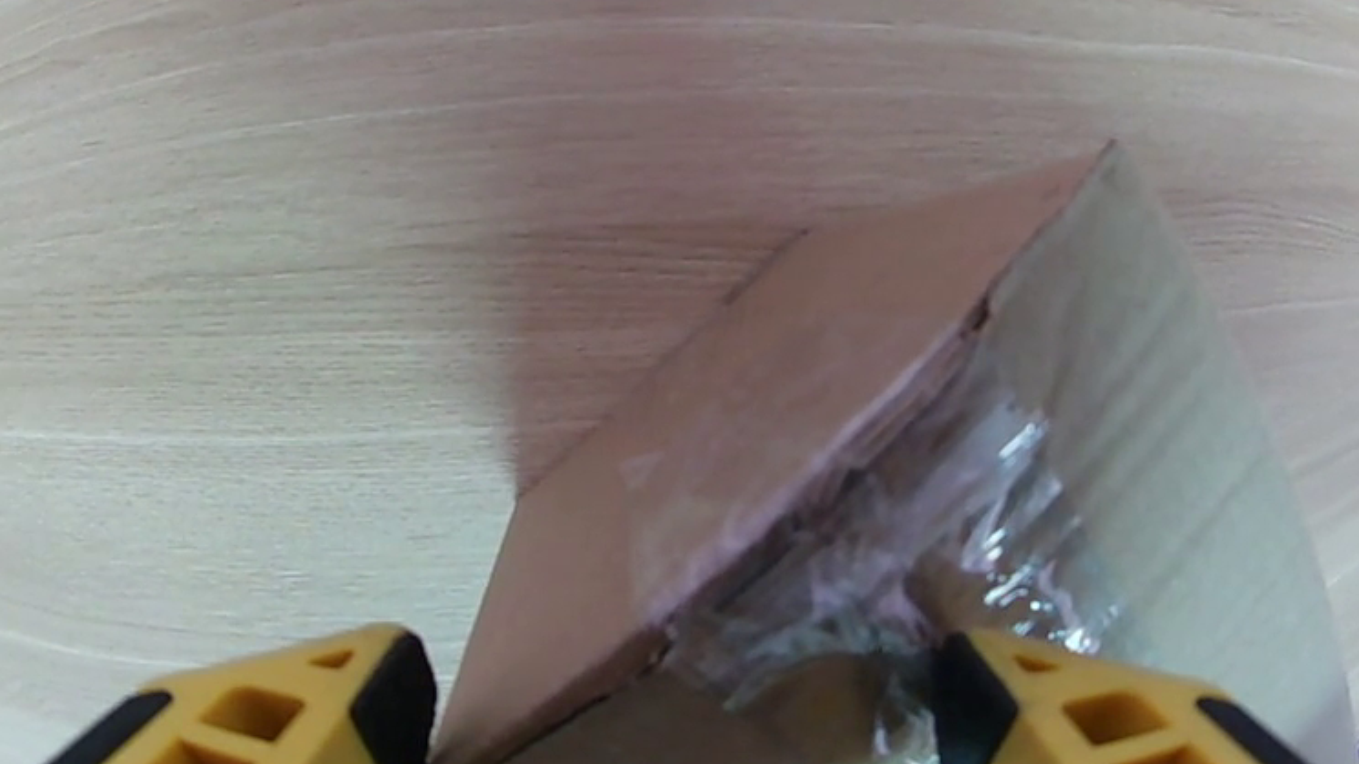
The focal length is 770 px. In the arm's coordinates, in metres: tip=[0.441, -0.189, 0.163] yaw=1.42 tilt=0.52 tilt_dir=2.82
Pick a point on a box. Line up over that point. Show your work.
Box: at (1032, 304)
Spot straight below the gripper: (692, 667)
Offset right in the image ≈ 0.041 m
Offset up in the image ≈ 0.047 m
Image right, in the arm's axes = (cos(yaw), sin(yaw)) = (cos(1.42), sin(1.42)) = (0.150, 0.989)
Image up, in the arm's axes = (-sin(yaw), cos(yaw)) = (-0.989, 0.150)
Move = offset right · image right + offset up · image up = 0.041 · (0.150, 0.989) + 0.047 · (-0.989, 0.150) = (-0.040, 0.048) m
Target = tip + move = (0.441, -0.189) + (-0.040, 0.048) = (0.401, -0.141) m
Length of the move = √((-0.040)² + 0.048²) = 0.062 m
Already lined up (within 0.02 m)? 0.062 ≥ 0.02, so no
